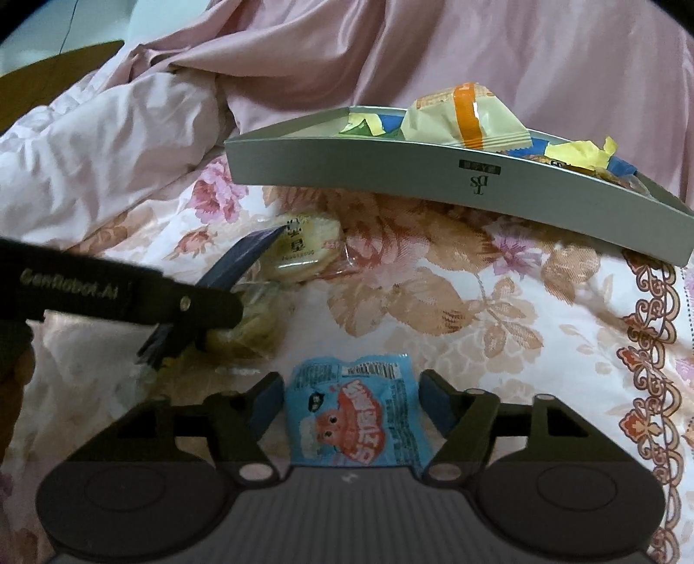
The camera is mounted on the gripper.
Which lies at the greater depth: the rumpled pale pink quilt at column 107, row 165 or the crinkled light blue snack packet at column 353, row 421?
the rumpled pale pink quilt
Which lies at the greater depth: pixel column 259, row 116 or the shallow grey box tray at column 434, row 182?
pixel column 259, row 116
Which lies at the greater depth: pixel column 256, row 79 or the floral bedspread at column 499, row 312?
pixel column 256, row 79
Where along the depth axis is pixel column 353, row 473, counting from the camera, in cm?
6 centimetres
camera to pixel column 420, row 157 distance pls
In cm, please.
17 centimetres
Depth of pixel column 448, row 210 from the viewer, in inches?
9 inches
